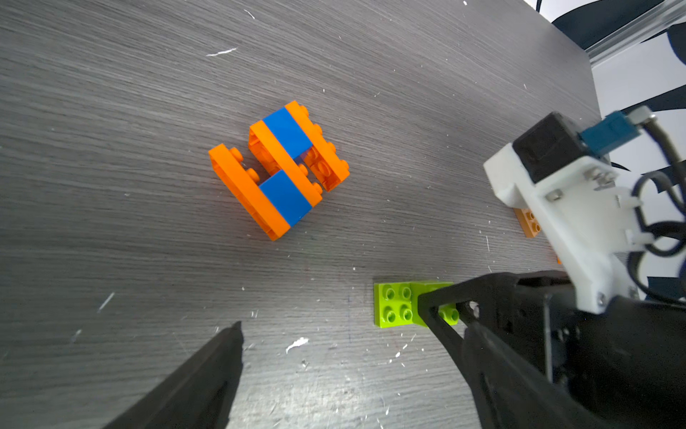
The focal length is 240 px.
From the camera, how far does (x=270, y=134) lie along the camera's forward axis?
15.9 cm

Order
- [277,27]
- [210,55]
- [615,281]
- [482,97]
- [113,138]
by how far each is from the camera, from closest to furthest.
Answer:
[615,281] → [113,138] → [210,55] → [277,27] → [482,97]

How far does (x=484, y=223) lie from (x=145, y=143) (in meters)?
0.322

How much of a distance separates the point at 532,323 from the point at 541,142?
8.7cm

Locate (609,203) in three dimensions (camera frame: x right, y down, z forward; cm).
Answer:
(12.6, -0.2, 11.5)

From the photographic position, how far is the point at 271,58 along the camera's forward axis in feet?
0.673

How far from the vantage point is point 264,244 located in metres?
0.174

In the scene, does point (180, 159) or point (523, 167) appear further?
point (180, 159)

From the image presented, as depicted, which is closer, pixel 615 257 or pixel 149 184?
pixel 615 257

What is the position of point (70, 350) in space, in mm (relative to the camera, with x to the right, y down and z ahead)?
(-144, 69, 124)

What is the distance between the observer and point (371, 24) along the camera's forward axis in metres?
0.265

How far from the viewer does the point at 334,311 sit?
7.33 inches

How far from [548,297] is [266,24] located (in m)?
0.265

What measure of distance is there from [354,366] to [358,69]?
0.830ft

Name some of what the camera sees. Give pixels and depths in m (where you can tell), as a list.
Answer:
- orange brick (530,223)
- lime bricks (393,309): 0.197 m

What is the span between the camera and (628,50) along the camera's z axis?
21.63 inches

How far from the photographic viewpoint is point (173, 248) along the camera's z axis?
0.151 m

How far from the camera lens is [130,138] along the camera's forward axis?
0.152 meters
